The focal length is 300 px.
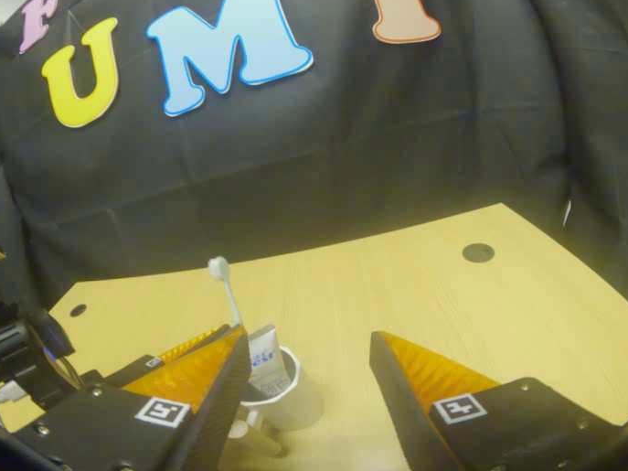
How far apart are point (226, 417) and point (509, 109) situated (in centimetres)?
73.3

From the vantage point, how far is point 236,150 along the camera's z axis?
57.5 cm

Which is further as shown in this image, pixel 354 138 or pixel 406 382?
pixel 354 138

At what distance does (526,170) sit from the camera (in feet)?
1.803

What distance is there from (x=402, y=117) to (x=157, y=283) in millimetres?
663

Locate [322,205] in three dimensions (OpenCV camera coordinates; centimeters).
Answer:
(1.8, -7.2, 62.0)

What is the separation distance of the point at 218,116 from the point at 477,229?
1.887ft

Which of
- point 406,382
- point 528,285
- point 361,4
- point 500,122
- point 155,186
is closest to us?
point 406,382

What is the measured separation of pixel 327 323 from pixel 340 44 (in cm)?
56.5

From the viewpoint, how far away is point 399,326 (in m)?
0.345

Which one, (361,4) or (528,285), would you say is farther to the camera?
(361,4)

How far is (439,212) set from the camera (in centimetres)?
61.8

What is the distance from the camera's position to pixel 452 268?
16.14 inches

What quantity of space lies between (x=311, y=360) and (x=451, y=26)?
0.737 meters

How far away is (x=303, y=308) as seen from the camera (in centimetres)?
42.4

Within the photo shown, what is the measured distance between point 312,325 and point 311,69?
51.6 centimetres

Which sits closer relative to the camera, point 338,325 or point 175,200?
point 338,325

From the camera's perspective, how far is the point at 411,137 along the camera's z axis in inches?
21.55

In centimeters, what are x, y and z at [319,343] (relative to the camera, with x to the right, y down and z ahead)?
(0.7, 15.7, 35.4)

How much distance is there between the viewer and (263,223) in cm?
64.5

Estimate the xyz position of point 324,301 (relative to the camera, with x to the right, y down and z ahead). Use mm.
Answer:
(16, 112, 428)

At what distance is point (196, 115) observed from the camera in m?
0.545

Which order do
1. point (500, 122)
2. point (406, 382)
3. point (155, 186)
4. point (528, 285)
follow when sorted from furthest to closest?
point (155, 186), point (500, 122), point (528, 285), point (406, 382)
